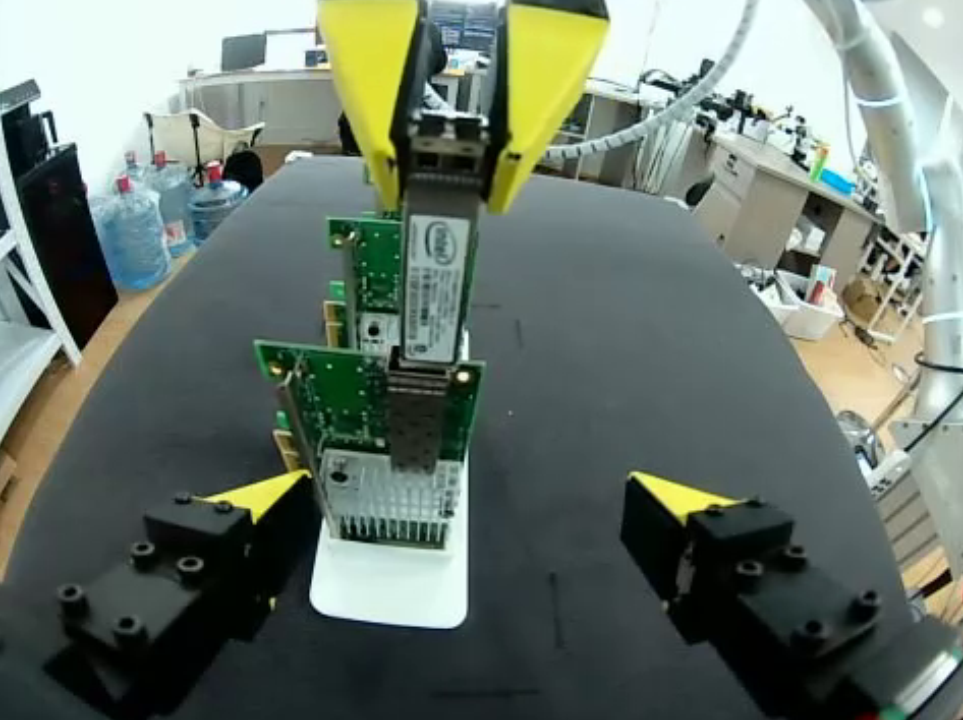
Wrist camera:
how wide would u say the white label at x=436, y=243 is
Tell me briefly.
Somewhere near 1.3 cm.
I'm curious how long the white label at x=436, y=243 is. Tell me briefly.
Around 3.2 cm long.
